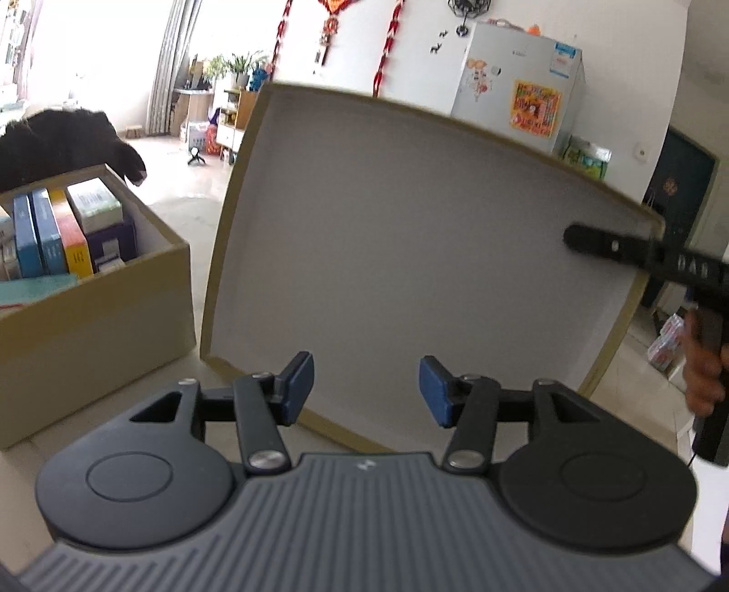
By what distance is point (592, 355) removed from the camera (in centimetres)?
19.5

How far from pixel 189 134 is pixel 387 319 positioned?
3.87 meters

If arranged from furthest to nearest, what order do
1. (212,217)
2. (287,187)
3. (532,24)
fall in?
1. (532,24)
2. (212,217)
3. (287,187)

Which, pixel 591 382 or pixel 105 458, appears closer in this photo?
pixel 105 458

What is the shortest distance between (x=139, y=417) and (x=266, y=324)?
198mm

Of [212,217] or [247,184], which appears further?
[212,217]

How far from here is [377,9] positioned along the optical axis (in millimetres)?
1957

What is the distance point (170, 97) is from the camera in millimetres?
3461

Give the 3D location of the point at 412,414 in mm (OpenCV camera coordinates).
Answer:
(33, 96, 236)

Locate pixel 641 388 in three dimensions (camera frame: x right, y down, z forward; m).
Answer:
(1.817, 0.692, 1.623)

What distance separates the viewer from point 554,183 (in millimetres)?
187

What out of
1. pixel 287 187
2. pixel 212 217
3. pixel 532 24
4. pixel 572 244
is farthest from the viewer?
pixel 532 24

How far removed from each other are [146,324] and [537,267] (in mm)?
290

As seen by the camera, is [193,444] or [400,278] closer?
[193,444]

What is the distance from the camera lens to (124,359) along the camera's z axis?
0.718 ft

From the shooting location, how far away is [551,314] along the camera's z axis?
0.665 ft

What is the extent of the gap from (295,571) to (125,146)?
45.77 inches

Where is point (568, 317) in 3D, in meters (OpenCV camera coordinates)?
(0.135, 0.022, 0.199)

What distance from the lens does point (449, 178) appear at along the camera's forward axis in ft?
0.68

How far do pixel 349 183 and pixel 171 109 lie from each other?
4.85 metres

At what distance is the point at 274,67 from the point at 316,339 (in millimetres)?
3383

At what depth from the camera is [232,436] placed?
226 mm

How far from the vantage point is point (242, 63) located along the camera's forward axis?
2.67 m
